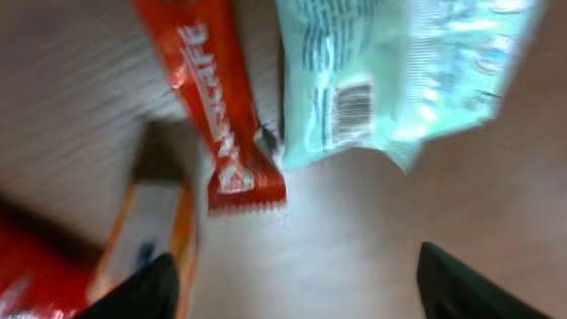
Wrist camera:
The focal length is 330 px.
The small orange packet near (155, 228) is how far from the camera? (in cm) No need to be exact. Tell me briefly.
13 cm or so.
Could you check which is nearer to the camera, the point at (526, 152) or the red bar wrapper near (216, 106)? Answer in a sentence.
It looks like the red bar wrapper near (216, 106) is nearer.
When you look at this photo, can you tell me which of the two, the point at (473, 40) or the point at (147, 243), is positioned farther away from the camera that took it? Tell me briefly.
The point at (147, 243), I'd say.
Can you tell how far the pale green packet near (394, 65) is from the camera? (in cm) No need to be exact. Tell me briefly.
Depth: 11 cm.
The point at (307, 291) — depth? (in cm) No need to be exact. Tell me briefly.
Around 22 cm.
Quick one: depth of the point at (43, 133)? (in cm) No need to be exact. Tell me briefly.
It's roughly 13 cm from the lens.
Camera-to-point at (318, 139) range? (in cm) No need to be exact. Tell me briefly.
Estimated at 13 cm.
